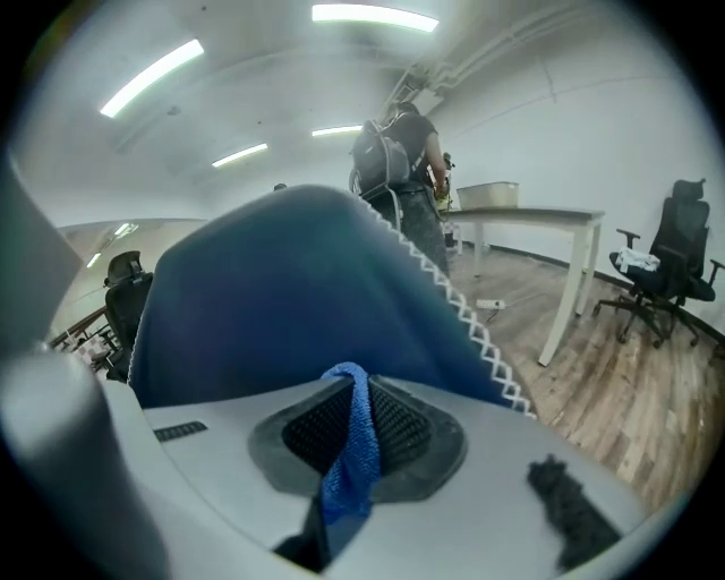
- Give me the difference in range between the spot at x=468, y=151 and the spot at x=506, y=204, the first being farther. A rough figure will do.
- 1.5 meters
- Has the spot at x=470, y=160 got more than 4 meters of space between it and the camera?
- no
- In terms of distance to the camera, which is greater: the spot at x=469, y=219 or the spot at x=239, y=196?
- the spot at x=239, y=196
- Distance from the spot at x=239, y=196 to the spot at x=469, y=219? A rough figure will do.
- 5.5 meters
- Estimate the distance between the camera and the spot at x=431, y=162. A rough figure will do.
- 0.7 meters
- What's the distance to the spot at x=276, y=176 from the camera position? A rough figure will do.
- 3.9 meters
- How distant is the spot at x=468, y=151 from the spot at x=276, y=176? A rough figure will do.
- 4.7 meters
